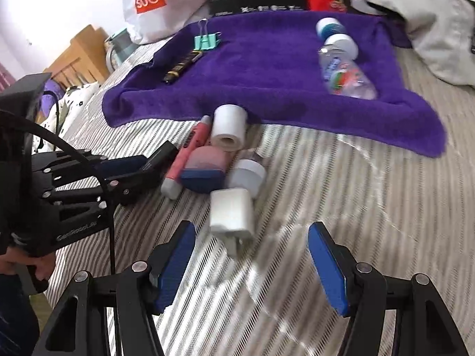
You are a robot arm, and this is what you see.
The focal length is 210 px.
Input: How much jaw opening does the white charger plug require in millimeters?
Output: 28
